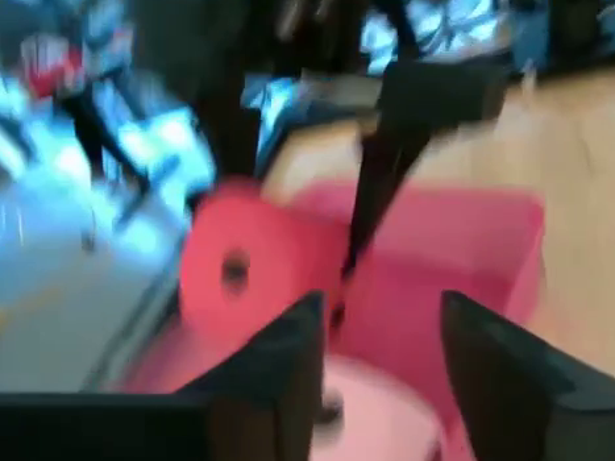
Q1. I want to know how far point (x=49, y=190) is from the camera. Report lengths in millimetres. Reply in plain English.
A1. Point (x=49, y=190) sits 3695 millimetres from the camera.

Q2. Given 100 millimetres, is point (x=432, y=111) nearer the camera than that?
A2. no

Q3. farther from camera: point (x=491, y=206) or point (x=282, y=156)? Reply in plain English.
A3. Given point (x=491, y=206) and point (x=282, y=156), the farther one from the lens is point (x=282, y=156).

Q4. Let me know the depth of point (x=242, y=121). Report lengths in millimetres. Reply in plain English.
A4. The picture puts point (x=242, y=121) at a depth of 248 millimetres.

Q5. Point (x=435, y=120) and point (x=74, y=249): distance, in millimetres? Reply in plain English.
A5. The distance of point (x=435, y=120) from point (x=74, y=249) is about 2900 millimetres.

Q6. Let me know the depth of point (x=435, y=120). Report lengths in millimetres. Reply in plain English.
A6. The depth at point (x=435, y=120) is 177 millimetres.

